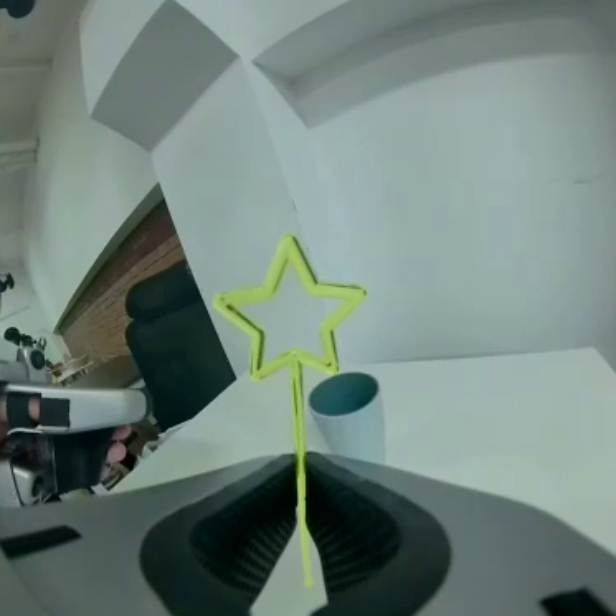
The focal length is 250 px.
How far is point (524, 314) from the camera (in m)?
0.47
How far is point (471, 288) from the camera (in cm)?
51.7
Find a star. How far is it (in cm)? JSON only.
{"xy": [223, 308], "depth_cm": 12.0}
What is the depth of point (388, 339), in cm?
68.3
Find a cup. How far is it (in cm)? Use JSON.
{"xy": [344, 405], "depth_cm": 29.9}
